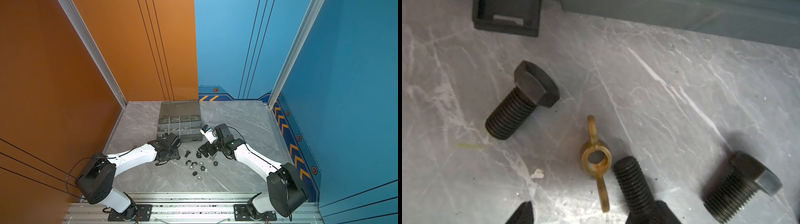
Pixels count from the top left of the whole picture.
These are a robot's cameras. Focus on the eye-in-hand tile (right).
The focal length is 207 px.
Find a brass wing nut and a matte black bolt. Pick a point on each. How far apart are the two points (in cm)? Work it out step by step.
Brass wing nut: at (595, 159), depth ≈ 12.7 cm
Matte black bolt: at (634, 195), depth ≈ 11.5 cm
Difference across the image ≈ 2.7 cm
Depth difference = 12.7 - 11.5 = 1.2 cm
Distance = √(difference across the image² + depth difference²) = √(2.7² + 1.2²) = 3.0 cm
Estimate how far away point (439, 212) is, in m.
0.123
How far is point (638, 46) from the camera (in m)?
0.129
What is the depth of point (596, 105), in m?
0.128
